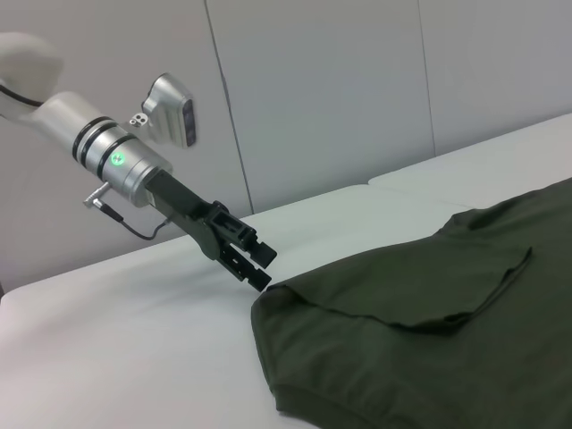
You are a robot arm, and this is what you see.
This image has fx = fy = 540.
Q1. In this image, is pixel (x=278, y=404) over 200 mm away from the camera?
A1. yes

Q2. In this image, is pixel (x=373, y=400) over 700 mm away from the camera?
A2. no

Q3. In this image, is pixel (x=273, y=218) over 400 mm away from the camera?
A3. yes

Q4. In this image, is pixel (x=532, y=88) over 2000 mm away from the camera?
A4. no

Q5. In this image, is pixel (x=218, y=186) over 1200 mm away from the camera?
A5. no

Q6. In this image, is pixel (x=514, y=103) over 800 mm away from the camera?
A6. yes

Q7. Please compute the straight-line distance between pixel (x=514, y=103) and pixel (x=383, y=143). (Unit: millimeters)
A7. 304 mm

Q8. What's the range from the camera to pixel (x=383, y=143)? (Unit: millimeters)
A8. 1002 mm

